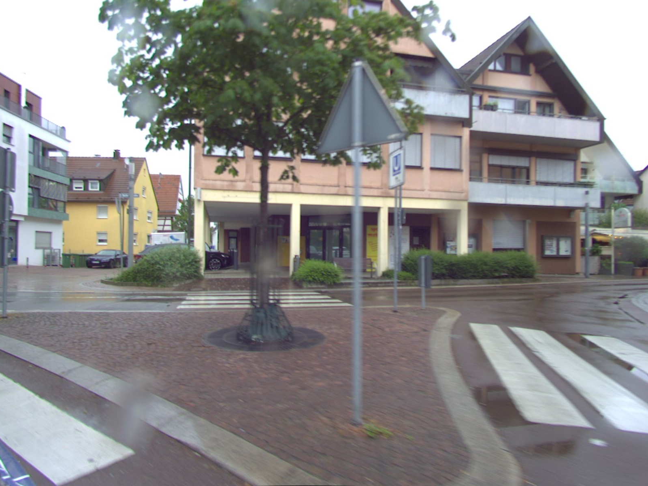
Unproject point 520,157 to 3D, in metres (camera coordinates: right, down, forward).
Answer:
(11.04, -4.67, 23.14)

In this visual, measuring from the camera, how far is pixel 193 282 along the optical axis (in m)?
15.1

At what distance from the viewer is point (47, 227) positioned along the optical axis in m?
31.3

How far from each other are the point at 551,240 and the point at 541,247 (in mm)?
848

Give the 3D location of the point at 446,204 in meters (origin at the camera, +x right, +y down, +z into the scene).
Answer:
(5.58, -1.71, 18.75)

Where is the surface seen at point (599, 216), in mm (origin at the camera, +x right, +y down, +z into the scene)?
(22315, -2069, 33636)

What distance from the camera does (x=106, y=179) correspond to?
43171 mm

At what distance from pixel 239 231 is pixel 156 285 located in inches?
972

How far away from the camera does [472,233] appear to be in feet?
72.3

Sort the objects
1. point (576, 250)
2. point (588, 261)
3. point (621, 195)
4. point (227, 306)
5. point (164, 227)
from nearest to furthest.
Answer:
point (227, 306) → point (576, 250) → point (588, 261) → point (621, 195) → point (164, 227)

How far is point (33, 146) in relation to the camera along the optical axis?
95.1ft

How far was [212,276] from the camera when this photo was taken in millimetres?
17526

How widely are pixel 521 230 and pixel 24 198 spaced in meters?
32.5

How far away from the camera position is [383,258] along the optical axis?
1792cm

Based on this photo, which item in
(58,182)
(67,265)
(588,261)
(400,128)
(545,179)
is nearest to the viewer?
(400,128)

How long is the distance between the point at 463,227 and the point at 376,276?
4.74 m

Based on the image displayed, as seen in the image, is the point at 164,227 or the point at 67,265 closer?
the point at 67,265

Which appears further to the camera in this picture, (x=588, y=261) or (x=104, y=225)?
(x=104, y=225)

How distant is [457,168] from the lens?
62.2 feet

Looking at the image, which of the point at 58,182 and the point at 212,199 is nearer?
the point at 212,199

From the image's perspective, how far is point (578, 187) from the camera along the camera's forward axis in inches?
873

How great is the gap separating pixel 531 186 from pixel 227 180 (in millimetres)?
15585

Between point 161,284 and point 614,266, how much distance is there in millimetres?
26557
